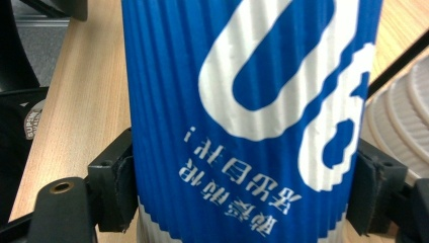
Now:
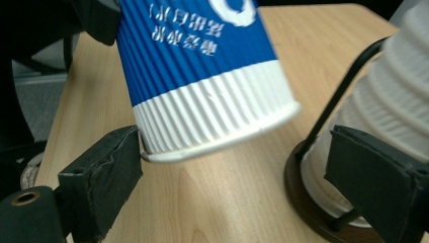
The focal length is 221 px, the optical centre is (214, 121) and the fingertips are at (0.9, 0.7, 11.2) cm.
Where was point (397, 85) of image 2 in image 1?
out of view
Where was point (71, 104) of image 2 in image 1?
[72, 55]
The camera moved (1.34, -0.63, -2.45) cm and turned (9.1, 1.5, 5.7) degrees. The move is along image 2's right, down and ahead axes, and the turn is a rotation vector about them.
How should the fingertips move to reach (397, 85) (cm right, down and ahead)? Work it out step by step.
Same point in image 1: out of view, so can't triangulate
Depth by eye ≈ 10.5 cm
Right of the camera = (x − centre x) × depth / focal length = (397 − 214) × 10.5 / 221 = 8.7 cm
Down from the camera = (y − centre y) × depth / focal length = (85 − 121) × 10.5 / 221 = -1.7 cm
Offset = (right, down, depth) − fingertips = (8.7, -1.7, 10.5) − (0.9, 0.7, 11.2) = (7.8, -2.4, -0.7) cm
Would closing now pinch that exact spot? no
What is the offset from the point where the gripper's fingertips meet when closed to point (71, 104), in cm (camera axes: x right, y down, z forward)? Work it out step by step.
Same point in image 1: (72, 55)
Lens distortion: small
Without the rotation = (72, 55) rotated by (-9.1, -1.5, -5.7) degrees = (64, 105)
Disparity in x = 64 − 71 = -7 px, too small to triangulate
Depth by eye ≈ 25.3 cm
Right of the camera = (x − centre x) × depth / focal length = (71 − 214) × 25.3 / 221 = -16.4 cm
Down from the camera = (y − centre y) × depth / focal length = (104 − 121) × 25.3 / 221 = -1.9 cm
Offset = (right, down, depth) − fingertips = (-16.4, -1.9, 25.3) − (0.9, 0.7, 11.2) = (-17.3, -2.6, 14.1) cm
Would closing now pinch that exact spot? no
